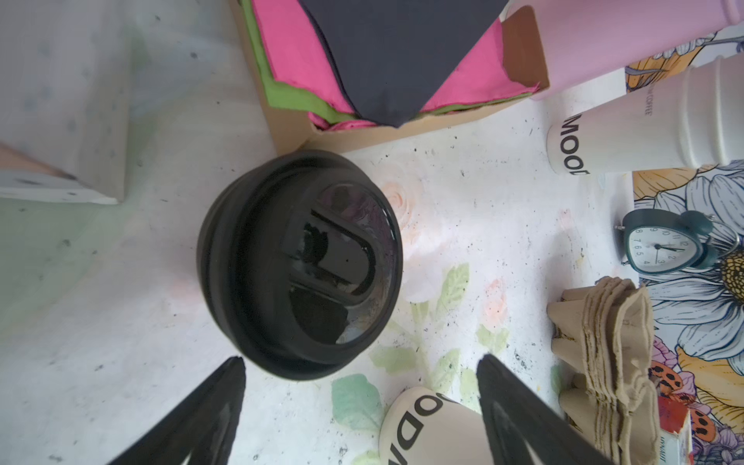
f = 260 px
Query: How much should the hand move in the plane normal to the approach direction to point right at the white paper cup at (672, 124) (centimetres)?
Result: Move the gripper 26.7 cm right and 5.9 cm up.
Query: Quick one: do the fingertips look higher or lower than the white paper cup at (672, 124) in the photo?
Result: In the photo, the fingertips appear lower than the white paper cup at (672, 124).
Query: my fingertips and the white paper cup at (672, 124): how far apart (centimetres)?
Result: The gap is 32.5 cm.
